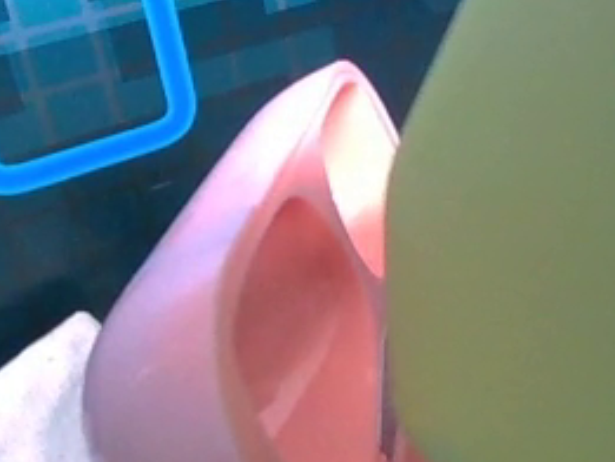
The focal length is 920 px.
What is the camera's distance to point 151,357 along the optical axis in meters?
0.052

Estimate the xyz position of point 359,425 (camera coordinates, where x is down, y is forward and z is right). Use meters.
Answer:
(0.014, 0.069, 0.004)

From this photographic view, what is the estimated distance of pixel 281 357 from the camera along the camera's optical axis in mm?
65

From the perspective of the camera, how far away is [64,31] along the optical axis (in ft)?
1.744

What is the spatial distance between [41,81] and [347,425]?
0.503 meters

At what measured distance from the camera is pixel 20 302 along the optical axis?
1.932 ft

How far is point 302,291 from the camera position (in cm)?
7.1

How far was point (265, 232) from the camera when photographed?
6.5 centimetres

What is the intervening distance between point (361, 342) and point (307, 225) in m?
0.010

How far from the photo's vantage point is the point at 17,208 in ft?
1.849

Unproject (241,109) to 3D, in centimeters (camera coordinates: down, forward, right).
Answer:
(-7.8, 59.5, -4.1)

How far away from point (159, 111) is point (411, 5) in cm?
18.0

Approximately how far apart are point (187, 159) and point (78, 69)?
0.088 meters

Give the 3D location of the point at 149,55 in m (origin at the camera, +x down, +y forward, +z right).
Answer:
(-0.104, 0.557, -0.091)

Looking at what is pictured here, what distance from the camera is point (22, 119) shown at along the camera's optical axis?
0.543m

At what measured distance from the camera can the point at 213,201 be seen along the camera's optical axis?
0.066m

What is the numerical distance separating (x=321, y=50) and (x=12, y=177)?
0.648ft

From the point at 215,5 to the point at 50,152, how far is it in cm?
12.6
